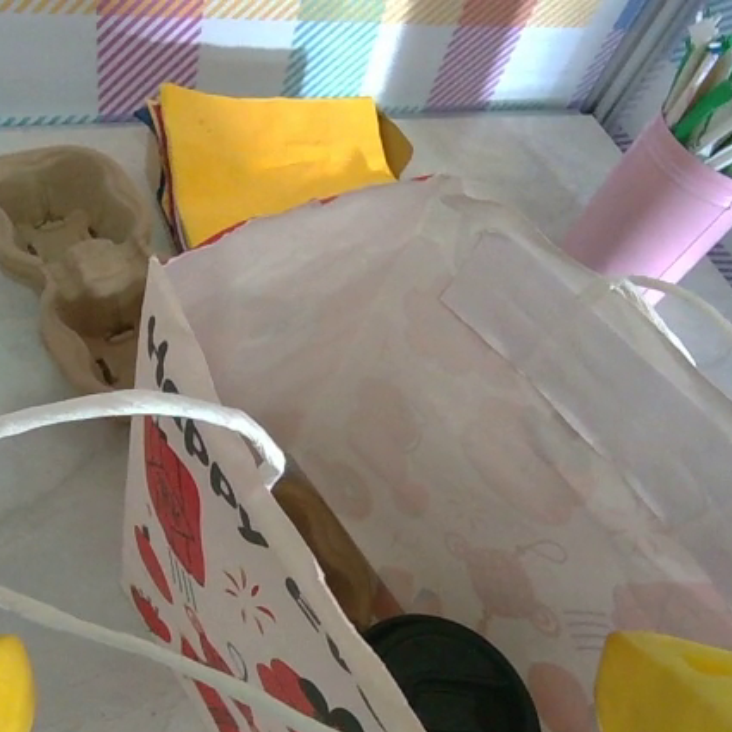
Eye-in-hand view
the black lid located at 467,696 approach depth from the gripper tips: 12.6 cm
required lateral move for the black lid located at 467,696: Right
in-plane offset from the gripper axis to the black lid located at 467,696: 6.4 cm to the right / 14.8 cm down
